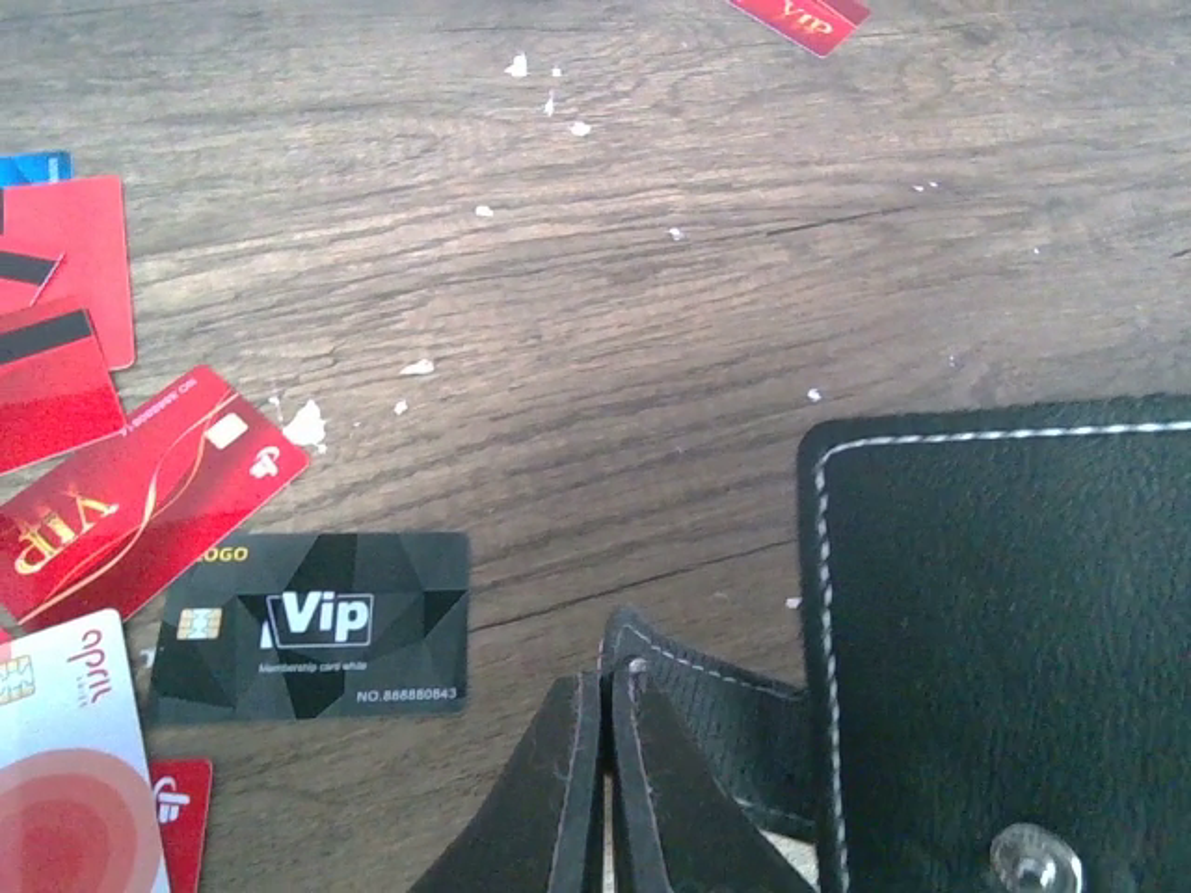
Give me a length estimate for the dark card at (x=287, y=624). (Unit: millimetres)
Tip to tip, the dark card at (x=287, y=624) measures about 85 mm.

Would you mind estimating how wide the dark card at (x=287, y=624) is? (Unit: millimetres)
A grasp on the dark card at (x=287, y=624) requires a jaw opening of about 53 mm.

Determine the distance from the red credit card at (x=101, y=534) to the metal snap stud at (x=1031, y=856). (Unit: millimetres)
Between the red credit card at (x=101, y=534) and the metal snap stud at (x=1031, y=856), the distance is 236 mm.

